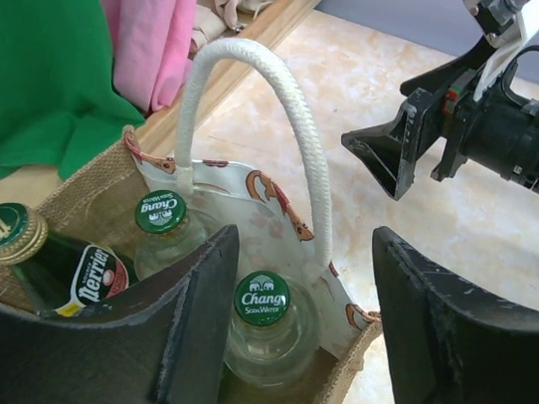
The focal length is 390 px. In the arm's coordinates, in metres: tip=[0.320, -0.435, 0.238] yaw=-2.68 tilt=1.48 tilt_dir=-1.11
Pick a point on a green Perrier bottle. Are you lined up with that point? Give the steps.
Green Perrier bottle: pixel (50, 271)
Spot straight below the gripper: (307, 305)
Offset right in the image ≈ -0.137 m
Offset up in the image ≈ 0.009 m
Image right, in the arm's axes = (cos(yaw), sin(yaw)) = (cos(-2.68), sin(-2.68)) = (-0.895, -0.445)
Image up, in the arm's axes = (-sin(yaw), cos(yaw)) = (0.445, -0.895)
Move = offset right × image right + offset up × image up = -0.137 × (-0.895, -0.445) + 0.009 × (0.445, -0.895) = (0.127, 0.053) m
New position = tip + move = (0.320, -0.435) + (0.127, 0.053) = (0.447, -0.382) m
Length of the move = √(0.127² + 0.053²) = 0.138 m
Lined up (within 0.02 m)? 0.138 ≥ 0.02, so no
